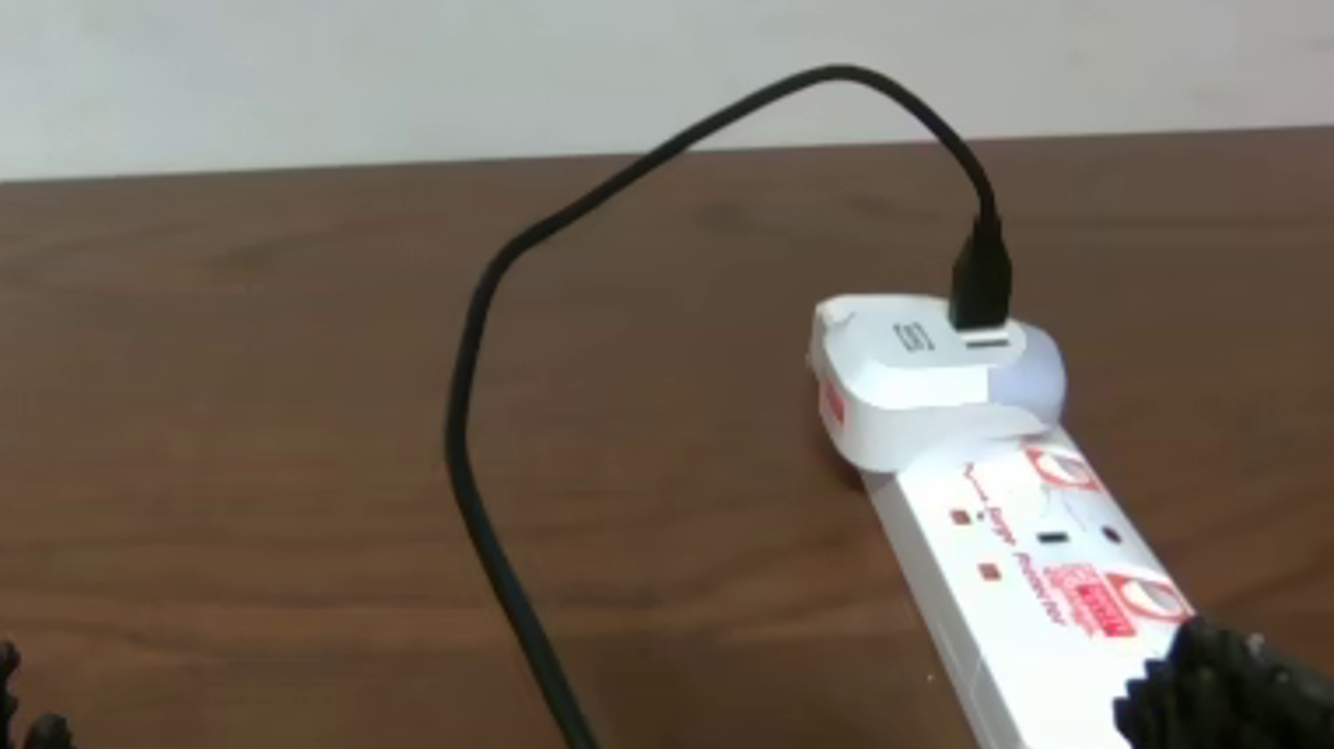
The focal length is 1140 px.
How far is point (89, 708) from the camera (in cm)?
31.2
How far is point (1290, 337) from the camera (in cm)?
44.7
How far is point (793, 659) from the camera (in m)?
0.31
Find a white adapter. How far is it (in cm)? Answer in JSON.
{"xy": [1048, 600], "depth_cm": 29.6}
